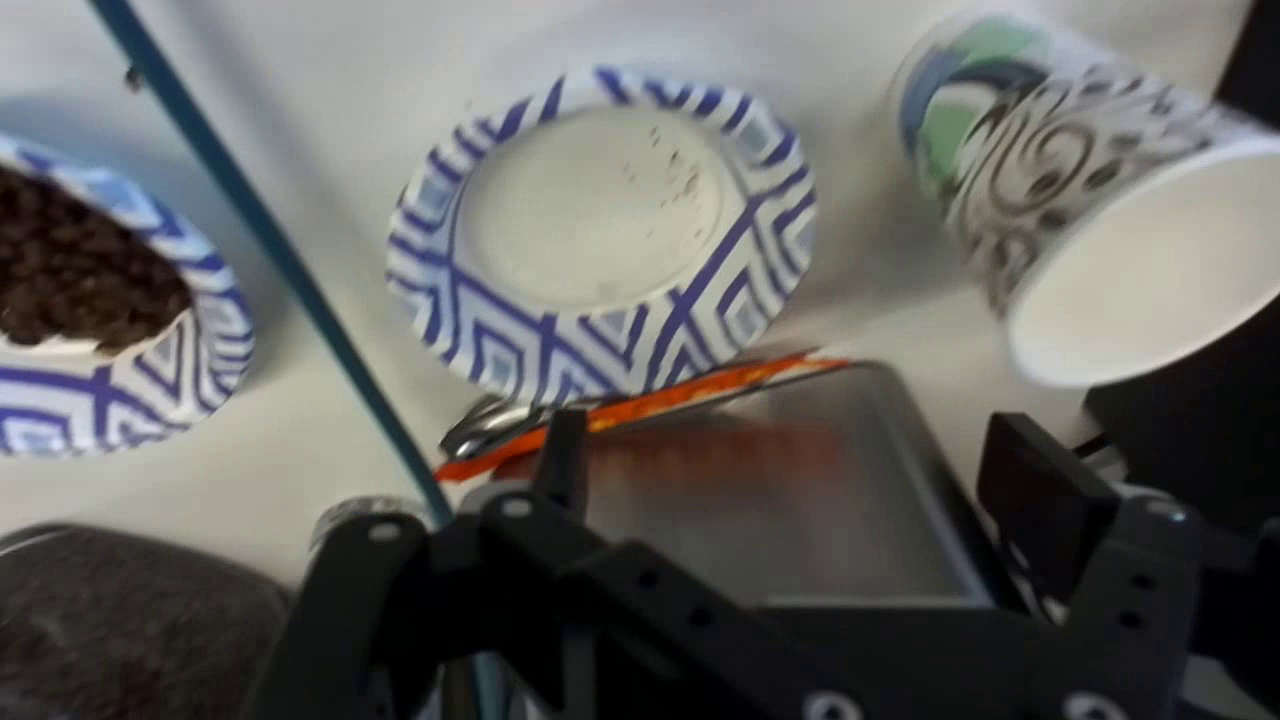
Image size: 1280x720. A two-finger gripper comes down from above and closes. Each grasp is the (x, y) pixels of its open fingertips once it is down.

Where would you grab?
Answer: [[375, 318], [542, 254]]

